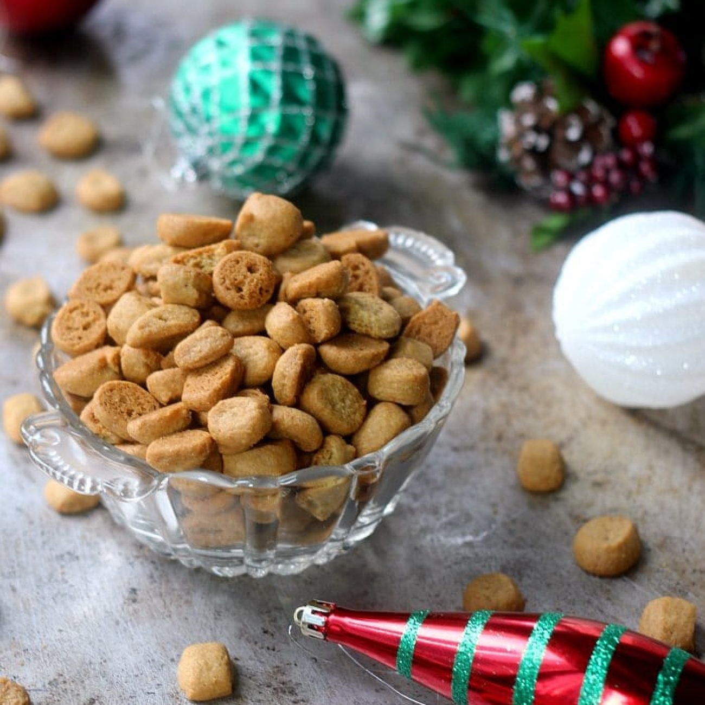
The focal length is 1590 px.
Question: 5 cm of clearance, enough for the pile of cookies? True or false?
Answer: False

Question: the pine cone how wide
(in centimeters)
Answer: 4.3 cm

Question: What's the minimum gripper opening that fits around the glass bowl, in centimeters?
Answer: 10.7 cm

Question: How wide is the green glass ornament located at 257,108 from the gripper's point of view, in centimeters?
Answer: 6.6 cm

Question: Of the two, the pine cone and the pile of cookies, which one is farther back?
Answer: The pine cone

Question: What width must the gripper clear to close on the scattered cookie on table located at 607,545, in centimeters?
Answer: 2.1 cm

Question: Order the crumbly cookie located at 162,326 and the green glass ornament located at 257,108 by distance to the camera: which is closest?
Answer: The crumbly cookie

